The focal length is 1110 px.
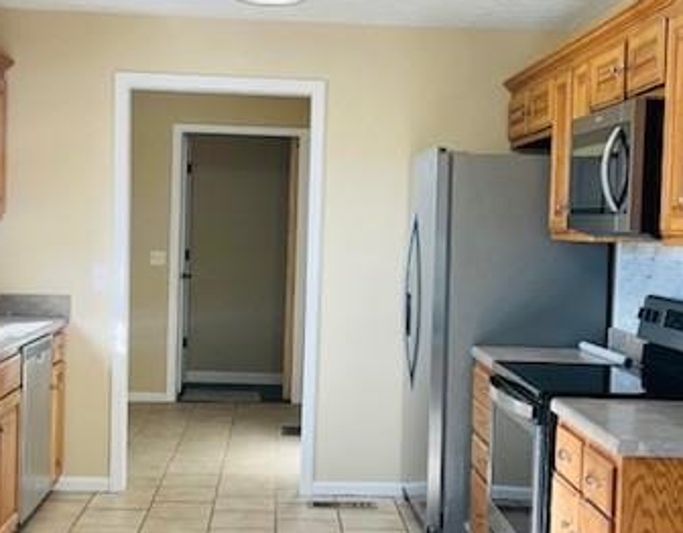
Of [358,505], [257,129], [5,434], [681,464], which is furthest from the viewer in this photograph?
[257,129]

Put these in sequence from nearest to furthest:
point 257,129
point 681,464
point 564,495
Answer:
point 681,464
point 564,495
point 257,129

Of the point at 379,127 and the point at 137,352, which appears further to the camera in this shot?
the point at 137,352

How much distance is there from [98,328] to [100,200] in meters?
0.63

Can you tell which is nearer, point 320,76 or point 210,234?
point 320,76

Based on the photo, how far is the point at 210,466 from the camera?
20.0 feet

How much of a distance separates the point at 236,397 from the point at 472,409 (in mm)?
4195

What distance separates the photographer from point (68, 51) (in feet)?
17.5

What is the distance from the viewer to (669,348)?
3719mm

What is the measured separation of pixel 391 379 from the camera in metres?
5.50

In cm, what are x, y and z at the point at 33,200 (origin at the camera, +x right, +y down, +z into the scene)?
(-150, -32, 534)

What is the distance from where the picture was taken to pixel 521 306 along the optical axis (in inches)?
185

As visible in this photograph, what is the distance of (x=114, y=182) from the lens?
5.36 metres

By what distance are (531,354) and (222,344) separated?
5278 mm

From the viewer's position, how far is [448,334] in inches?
184

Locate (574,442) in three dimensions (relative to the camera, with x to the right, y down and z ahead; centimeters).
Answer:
(63, 48, 306)

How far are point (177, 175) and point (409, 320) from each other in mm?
3600

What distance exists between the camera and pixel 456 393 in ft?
15.3

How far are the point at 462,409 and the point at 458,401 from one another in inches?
1.5

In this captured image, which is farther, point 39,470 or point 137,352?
point 137,352

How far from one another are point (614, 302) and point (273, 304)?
197 inches

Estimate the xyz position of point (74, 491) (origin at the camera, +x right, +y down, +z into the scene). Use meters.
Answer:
(-1.33, 1.11, 5.38)

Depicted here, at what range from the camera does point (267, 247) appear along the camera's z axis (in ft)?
30.6
